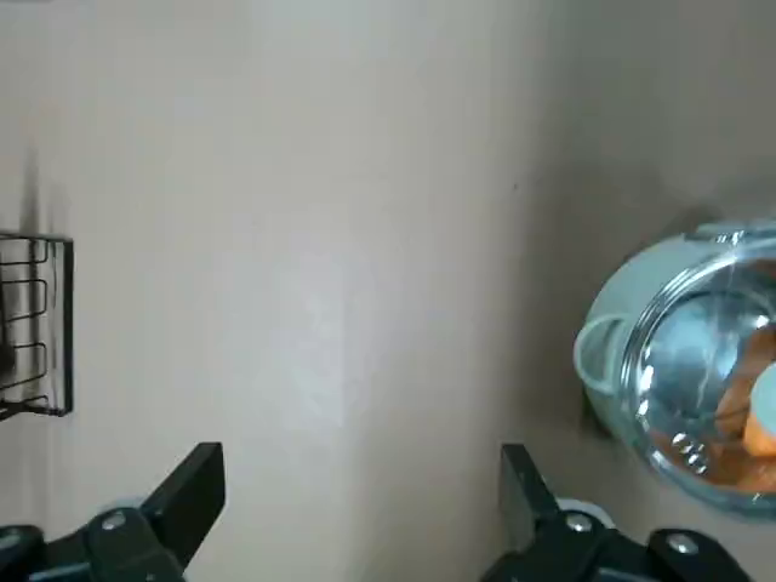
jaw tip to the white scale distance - no white scale in view
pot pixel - <685, 377>
